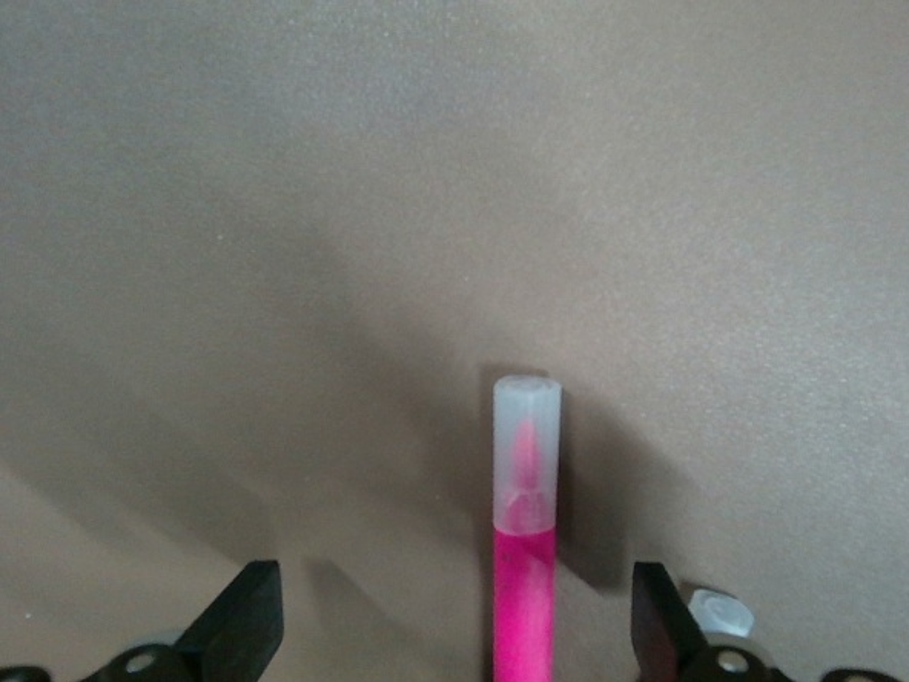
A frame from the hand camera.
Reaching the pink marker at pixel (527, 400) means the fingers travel 1.8 cm to the right, 5.9 cm up and 2.3 cm back.
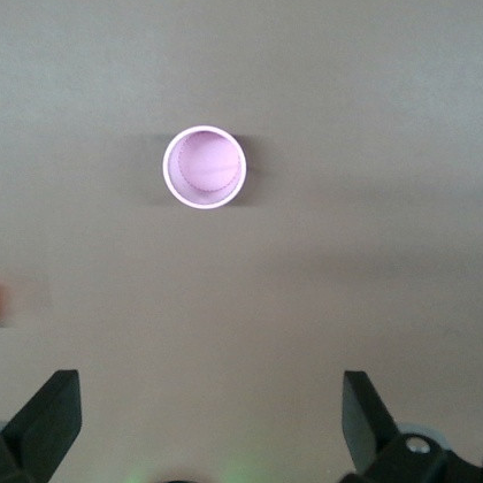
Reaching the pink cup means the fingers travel 3.5 cm to the left, 11.3 cm up and 42.2 cm forward.
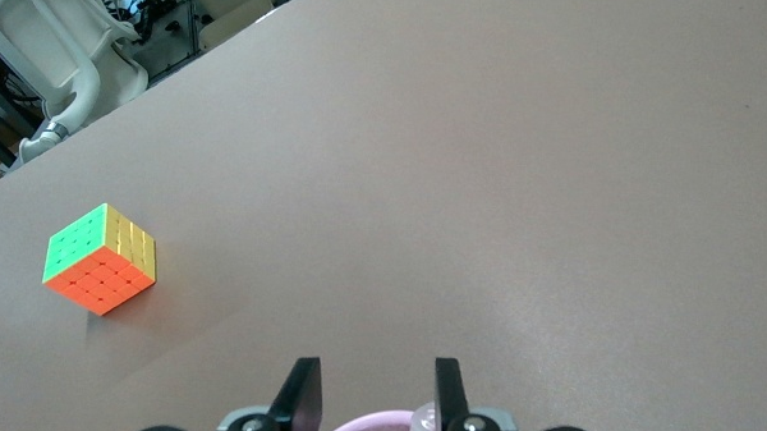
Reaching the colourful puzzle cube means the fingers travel 24.3 cm to the left, 0.4 cm up and 24.2 cm forward.
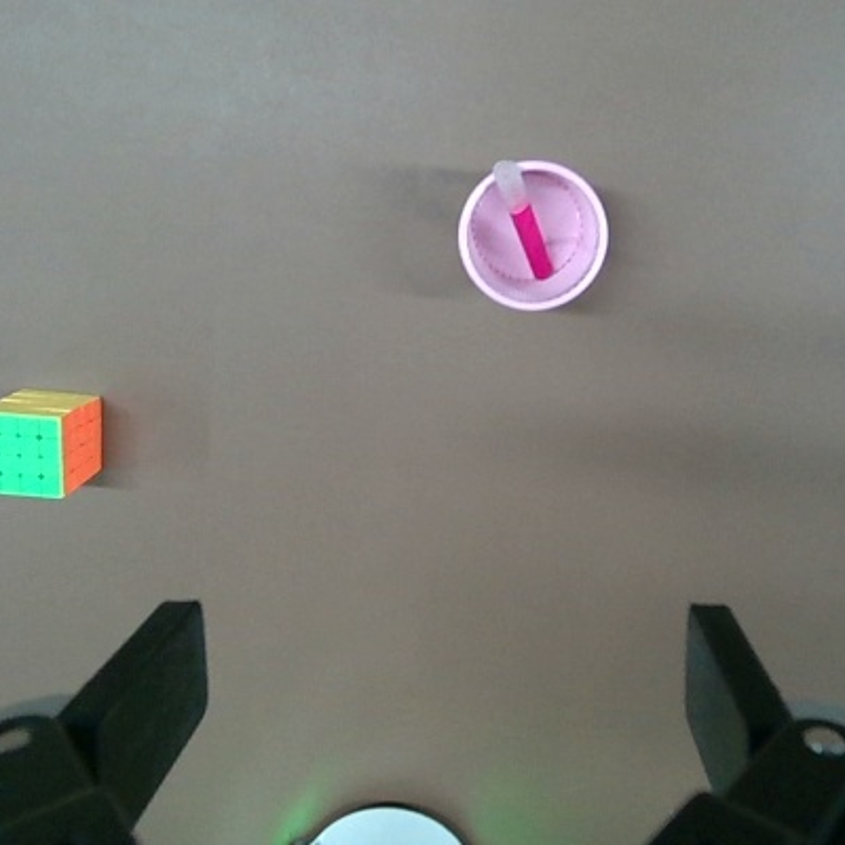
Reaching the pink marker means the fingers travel 1.6 cm to the right, 13.3 cm up and 32.8 cm forward.
